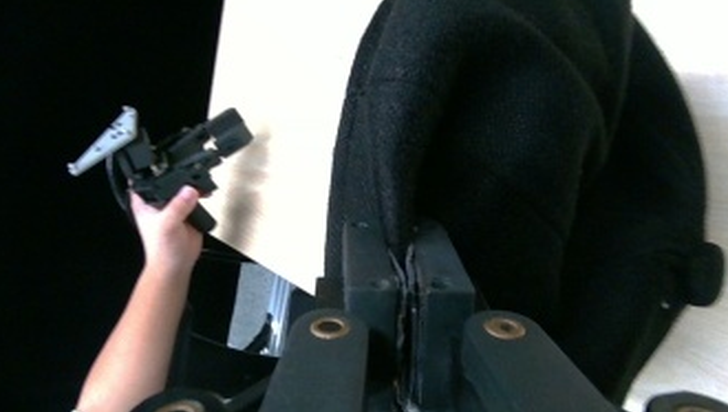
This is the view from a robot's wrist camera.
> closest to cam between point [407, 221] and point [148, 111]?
point [407, 221]
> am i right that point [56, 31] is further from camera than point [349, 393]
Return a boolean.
true
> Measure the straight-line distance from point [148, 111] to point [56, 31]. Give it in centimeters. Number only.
27.2
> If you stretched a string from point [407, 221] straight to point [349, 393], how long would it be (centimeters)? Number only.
4.6
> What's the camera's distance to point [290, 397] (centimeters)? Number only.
5.8
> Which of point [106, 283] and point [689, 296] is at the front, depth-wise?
point [689, 296]
